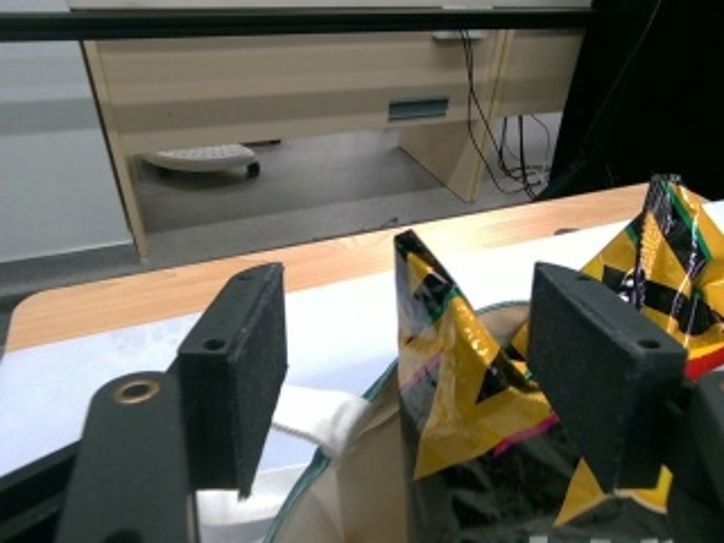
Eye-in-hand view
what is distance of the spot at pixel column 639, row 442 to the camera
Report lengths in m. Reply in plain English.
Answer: The z-distance from the camera to the spot at pixel column 639, row 442 is 0.074 metres.
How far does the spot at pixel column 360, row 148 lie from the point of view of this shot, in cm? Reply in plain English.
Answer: Seen from the camera, the spot at pixel column 360, row 148 lies at a depth of 222.1 centimetres.
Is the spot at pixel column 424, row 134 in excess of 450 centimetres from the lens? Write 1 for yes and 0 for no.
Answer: 0
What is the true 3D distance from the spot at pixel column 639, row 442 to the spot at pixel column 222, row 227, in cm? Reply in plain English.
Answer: In the real scene, the spot at pixel column 639, row 442 and the spot at pixel column 222, row 227 are separated by 164.1 centimetres, point to point.
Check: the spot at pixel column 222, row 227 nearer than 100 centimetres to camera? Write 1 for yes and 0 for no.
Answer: 0
